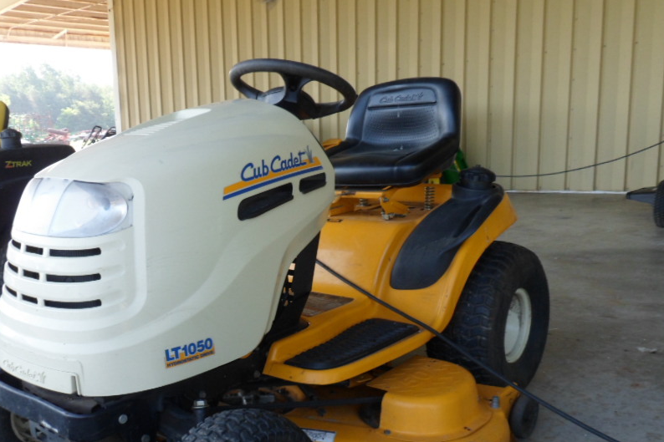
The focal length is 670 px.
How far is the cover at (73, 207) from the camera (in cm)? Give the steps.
Opposite edges: (18, 205), (131, 213)
Actual size: about 23.0 cm
Size in pixels = sqrt((131 - 18)^2 + (213 - 205)^2) = 113 px
Depth = focal length * actual size / size in pixels = 670 * 23.0 / 113 = 136.4 cm
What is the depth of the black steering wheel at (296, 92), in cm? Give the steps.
Opposite edges: (236, 63), (347, 109)
Actual size: about 33.4 cm
Size in pixels = sqrt((347 - 236)^2 + (109 - 63)^2) = 120 px
Depth = focal length * actual size / size in pixels = 670 * 33.4 / 120 = 186.5 cm
